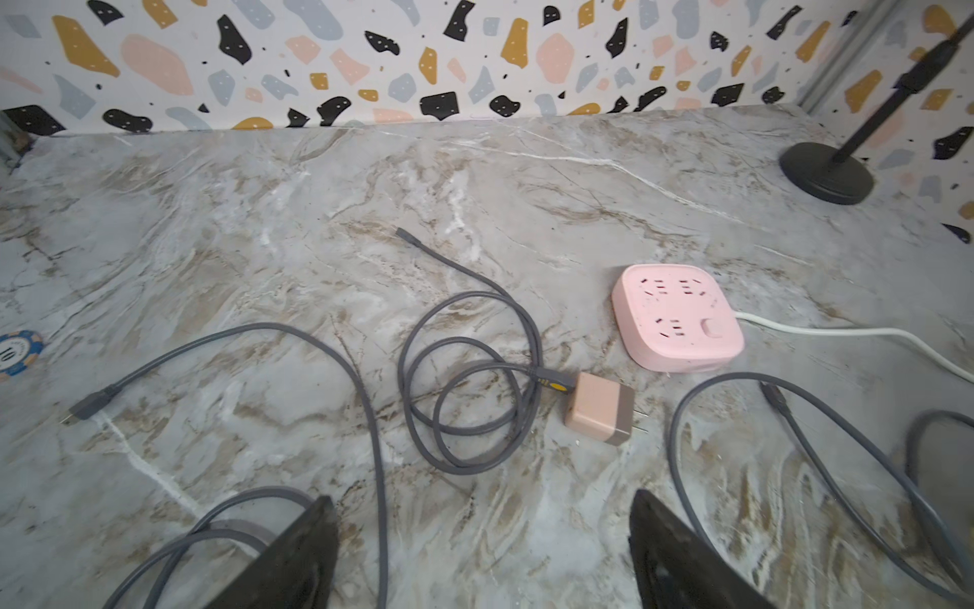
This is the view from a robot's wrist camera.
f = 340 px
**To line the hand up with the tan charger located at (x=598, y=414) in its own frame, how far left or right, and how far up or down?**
right 0.09 m; down 0.09 m

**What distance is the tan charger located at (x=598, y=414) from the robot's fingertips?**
0.18 m

